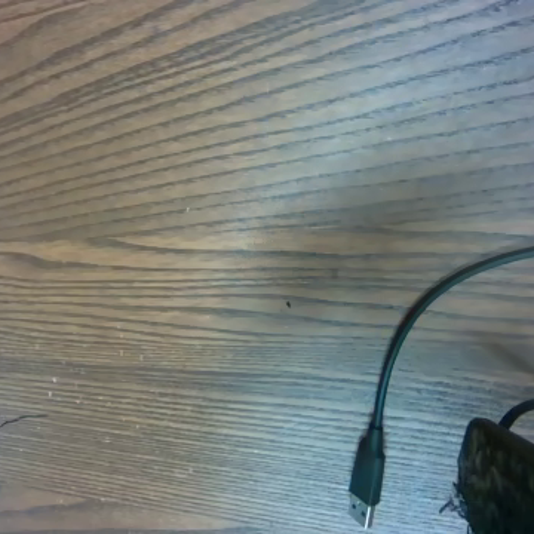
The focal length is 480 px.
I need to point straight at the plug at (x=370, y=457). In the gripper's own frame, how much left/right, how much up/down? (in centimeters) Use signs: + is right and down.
[6.7, 10.7]

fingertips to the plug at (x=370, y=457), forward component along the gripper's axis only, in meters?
0.098

